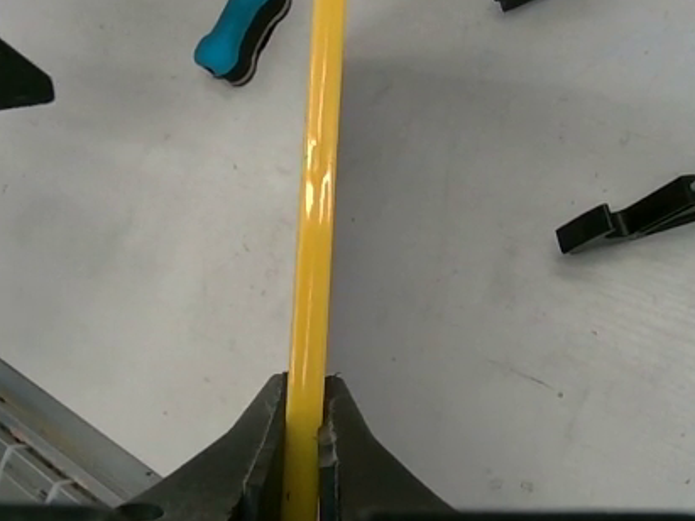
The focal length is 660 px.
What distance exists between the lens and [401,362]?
14.33 inches

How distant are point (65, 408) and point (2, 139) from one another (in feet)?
0.784

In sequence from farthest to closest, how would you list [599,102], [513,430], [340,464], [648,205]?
1. [599,102]
2. [513,430]
3. [648,205]
4. [340,464]

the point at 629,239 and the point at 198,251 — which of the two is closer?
the point at 629,239

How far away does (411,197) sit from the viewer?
38.4 cm

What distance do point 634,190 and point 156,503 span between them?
1.027 feet

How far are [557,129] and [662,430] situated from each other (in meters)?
0.162

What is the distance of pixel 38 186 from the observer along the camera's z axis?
519 millimetres

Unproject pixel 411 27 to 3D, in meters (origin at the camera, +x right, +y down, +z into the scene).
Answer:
(0.038, -0.139, 0.410)

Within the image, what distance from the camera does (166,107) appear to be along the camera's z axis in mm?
479

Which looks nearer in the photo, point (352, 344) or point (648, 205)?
point (648, 205)

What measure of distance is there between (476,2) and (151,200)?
9.74 inches

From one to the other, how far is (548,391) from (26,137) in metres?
0.448

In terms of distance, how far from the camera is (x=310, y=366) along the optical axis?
0.116 m

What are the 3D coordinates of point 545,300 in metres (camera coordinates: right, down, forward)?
(0.101, 0.021, 0.340)

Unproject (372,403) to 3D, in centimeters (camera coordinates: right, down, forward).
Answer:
(1.4, 8.0, 36.5)

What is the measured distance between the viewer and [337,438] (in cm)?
10.5

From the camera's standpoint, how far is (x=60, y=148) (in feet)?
1.698

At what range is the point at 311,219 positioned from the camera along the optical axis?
12.3 centimetres

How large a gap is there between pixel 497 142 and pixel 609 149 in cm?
5.8

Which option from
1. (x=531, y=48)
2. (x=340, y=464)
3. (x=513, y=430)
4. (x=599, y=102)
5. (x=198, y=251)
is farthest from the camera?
(x=198, y=251)

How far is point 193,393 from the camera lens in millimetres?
416

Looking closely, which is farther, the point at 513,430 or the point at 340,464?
the point at 513,430
